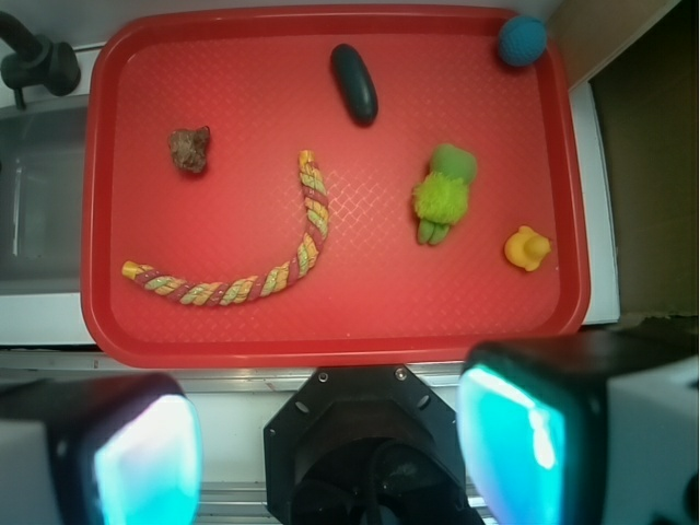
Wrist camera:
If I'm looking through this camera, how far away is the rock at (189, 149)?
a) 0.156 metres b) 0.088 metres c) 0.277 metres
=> c) 0.277 metres
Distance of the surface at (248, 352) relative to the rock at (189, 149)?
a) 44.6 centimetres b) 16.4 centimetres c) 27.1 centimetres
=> b) 16.4 centimetres
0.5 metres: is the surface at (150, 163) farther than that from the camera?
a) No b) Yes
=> a) No
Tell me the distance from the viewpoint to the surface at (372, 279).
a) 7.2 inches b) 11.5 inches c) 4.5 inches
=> b) 11.5 inches
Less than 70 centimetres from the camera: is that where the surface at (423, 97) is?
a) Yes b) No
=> a) Yes
